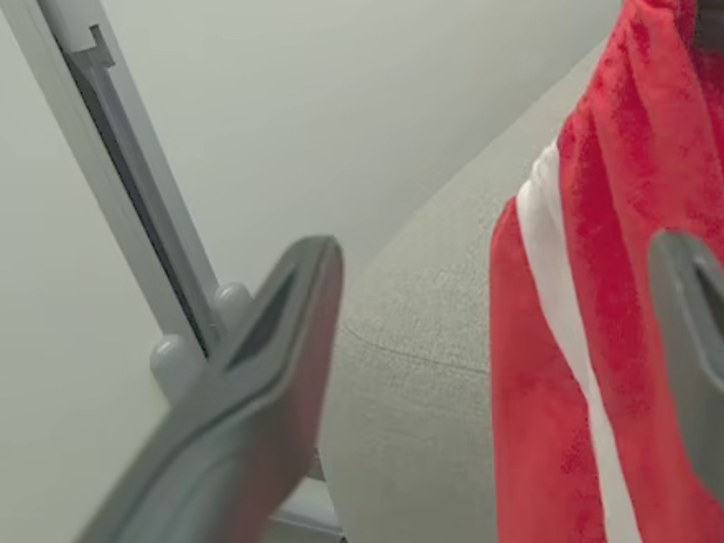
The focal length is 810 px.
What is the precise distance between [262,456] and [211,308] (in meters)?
0.718

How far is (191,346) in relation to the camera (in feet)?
2.531

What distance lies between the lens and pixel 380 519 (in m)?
0.510

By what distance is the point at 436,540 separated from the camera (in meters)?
0.479

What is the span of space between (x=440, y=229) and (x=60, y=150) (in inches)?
12.22

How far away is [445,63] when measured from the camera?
1028 mm

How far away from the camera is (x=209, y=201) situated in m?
0.775

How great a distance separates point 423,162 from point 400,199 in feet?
0.208

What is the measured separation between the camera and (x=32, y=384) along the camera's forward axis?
66.4 cm

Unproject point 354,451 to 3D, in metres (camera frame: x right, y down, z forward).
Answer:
(-0.002, 0.107, 0.504)

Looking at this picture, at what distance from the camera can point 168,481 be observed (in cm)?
7.4

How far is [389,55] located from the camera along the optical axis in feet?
3.074

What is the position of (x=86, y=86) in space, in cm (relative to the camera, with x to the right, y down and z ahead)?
(-21.5, -14.9, 67.5)

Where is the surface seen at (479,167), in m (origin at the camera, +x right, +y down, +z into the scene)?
(0.091, -0.081, 0.613)

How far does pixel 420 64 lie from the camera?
0.984 metres

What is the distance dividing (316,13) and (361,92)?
0.349 feet
